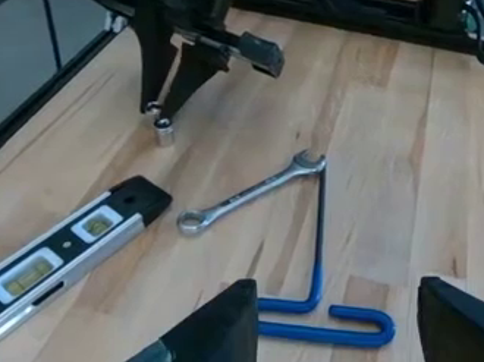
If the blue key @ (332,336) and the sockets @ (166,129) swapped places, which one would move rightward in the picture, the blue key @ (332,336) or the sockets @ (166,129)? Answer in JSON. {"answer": "the sockets"}
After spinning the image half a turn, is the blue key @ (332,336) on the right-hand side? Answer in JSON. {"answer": "no"}
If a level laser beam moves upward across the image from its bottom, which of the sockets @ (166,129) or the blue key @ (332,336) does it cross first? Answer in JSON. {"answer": "the blue key"}
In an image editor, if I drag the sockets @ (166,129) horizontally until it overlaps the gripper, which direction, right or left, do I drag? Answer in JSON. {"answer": "right"}
